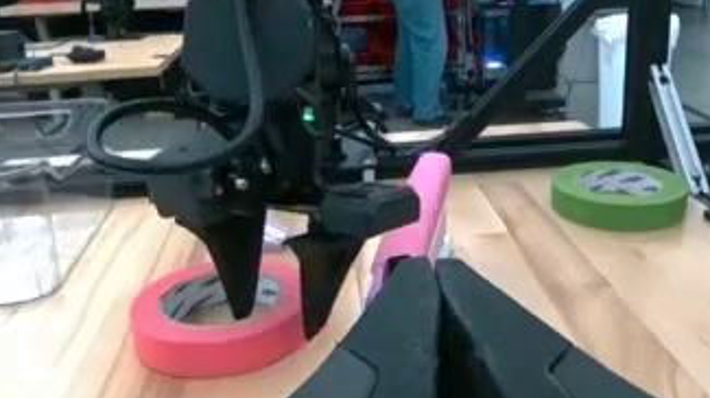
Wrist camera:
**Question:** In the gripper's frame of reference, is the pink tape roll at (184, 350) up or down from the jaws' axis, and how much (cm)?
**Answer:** down by 19.3 centimeters

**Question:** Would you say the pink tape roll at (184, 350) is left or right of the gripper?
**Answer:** left

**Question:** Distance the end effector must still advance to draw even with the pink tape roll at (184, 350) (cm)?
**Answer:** about 27.1 centimeters

